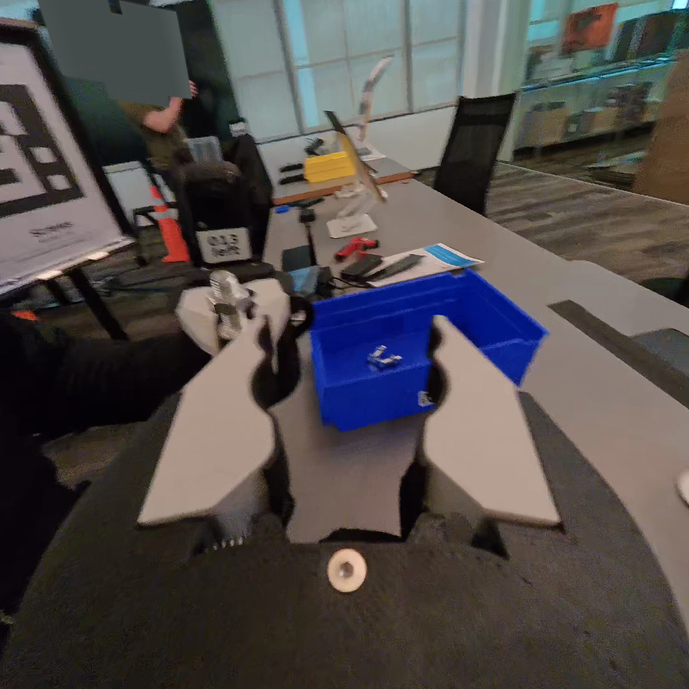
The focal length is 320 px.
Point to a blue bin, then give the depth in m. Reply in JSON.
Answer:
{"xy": [366, 400], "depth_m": 0.405}

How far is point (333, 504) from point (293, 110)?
5.204 metres

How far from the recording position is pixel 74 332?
8.256 ft

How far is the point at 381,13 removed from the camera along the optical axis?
392.3 centimetres

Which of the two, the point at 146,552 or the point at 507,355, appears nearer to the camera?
the point at 146,552

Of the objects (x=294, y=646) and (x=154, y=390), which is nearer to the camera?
(x=294, y=646)

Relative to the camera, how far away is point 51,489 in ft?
0.973

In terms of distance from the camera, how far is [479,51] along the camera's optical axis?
4.173 metres

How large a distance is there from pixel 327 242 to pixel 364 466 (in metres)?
0.908

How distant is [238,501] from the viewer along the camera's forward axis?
0.065 meters

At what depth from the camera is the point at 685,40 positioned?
3679mm

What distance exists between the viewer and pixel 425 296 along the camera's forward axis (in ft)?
1.854

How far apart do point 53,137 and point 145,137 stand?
177.1 centimetres

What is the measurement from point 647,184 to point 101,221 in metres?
3.855

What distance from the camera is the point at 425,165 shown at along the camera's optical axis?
4797mm

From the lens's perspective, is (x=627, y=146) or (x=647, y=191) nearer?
(x=647, y=191)

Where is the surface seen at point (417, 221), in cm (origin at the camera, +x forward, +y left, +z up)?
(115.7, -26.6, 44.0)

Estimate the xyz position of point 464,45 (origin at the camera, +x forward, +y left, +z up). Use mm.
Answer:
(4138, -1555, 3822)

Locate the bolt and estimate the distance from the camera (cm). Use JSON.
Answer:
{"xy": [226, 308], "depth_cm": 15.6}
